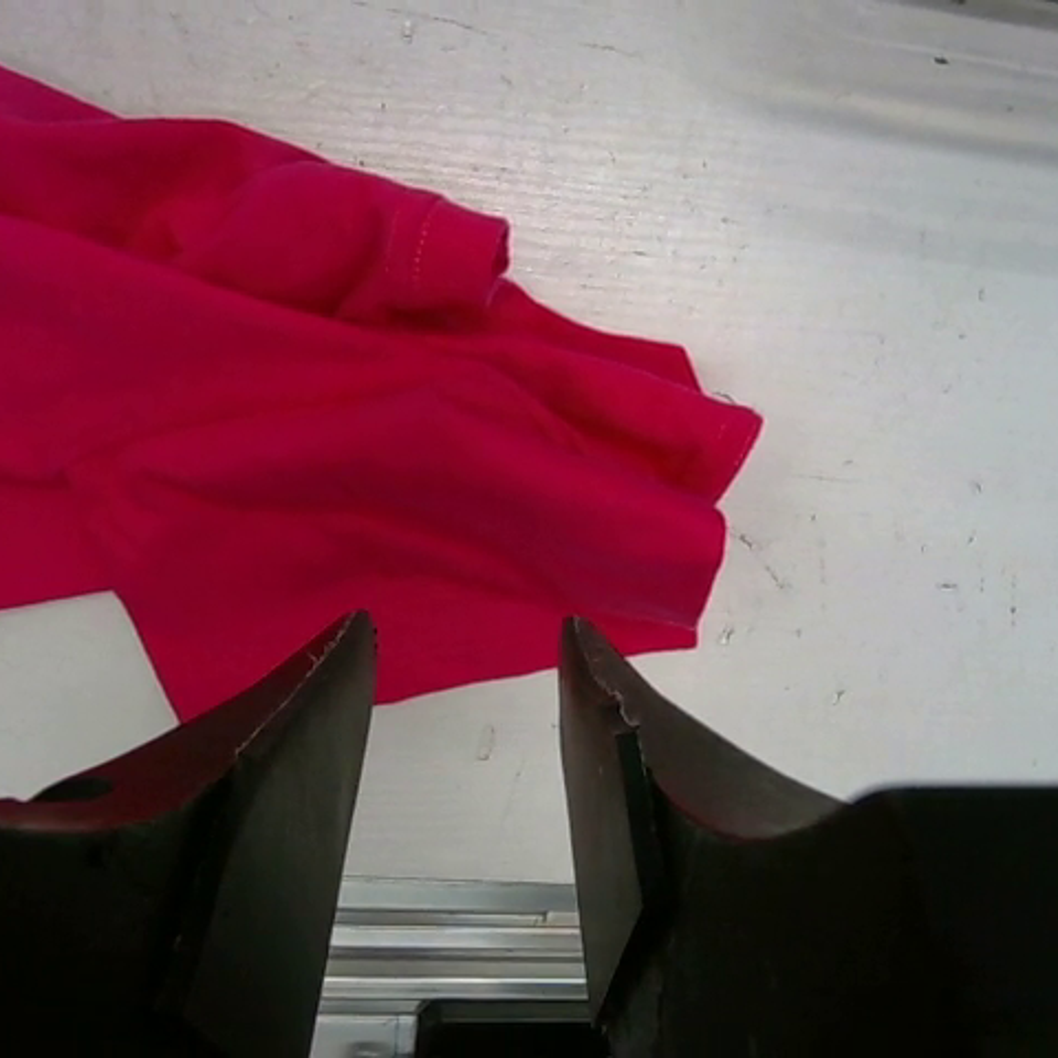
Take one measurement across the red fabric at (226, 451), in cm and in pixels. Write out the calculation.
Actual span ≈ 18.0 cm
Opposite edges: (171, 702), (293, 149)
Span in pixels = √((293 - 171)² + (702 - 149)²) = 566 px
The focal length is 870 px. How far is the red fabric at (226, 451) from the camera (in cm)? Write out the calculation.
Depth = focal length × actual span / span in pixels = 870 × 18.0 / 566 = 27.7 cm
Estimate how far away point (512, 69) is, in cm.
25.6
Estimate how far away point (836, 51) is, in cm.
26.3
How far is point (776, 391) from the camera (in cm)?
28.9
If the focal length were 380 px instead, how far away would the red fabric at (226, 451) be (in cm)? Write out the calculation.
Depth = focal length × actual span / span in pixels = 380 × 18.0 / 566 = 12.1 cm
